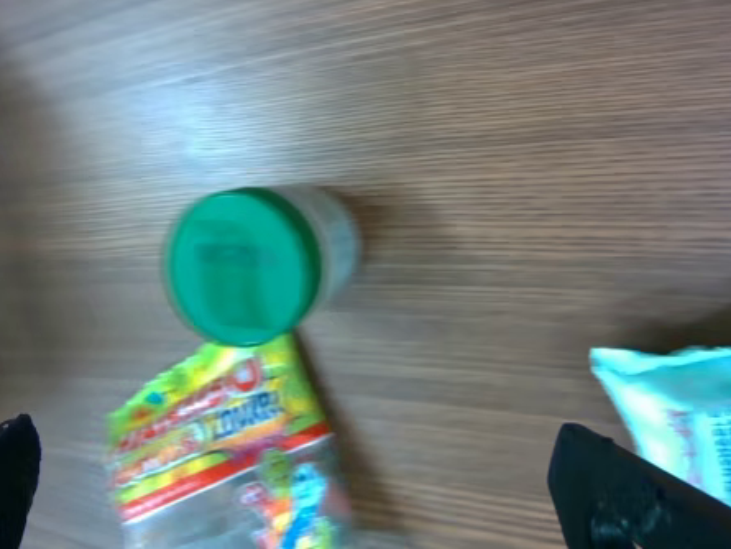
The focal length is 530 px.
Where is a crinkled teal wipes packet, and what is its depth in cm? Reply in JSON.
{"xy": [713, 403], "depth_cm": 20.7}
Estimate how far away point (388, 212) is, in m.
0.279
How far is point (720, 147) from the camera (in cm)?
22.4
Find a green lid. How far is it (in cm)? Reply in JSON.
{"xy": [242, 258], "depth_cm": 21.9}
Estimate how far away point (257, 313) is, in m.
0.220
